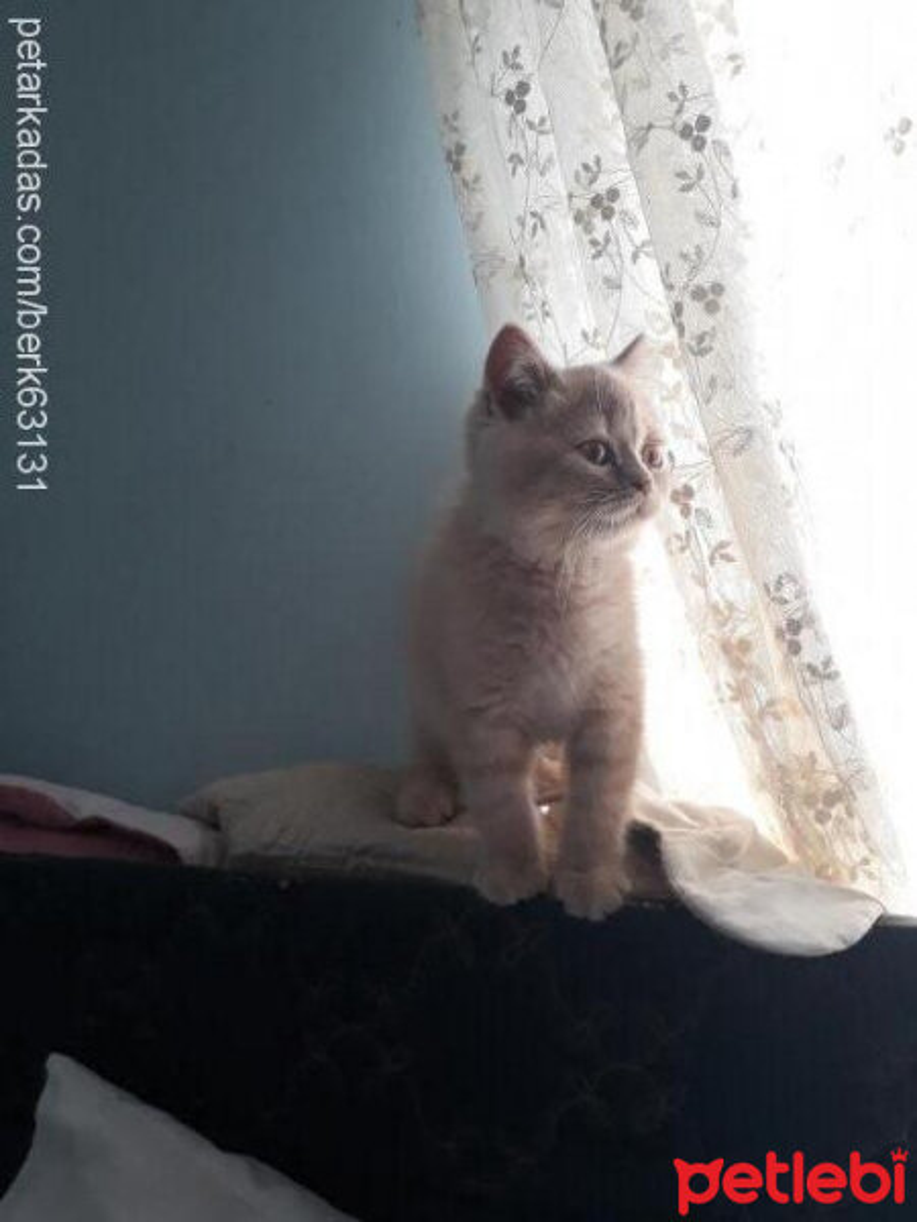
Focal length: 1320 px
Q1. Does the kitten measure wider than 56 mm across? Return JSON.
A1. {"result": true}

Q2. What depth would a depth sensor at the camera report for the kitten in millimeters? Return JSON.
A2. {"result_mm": 590}

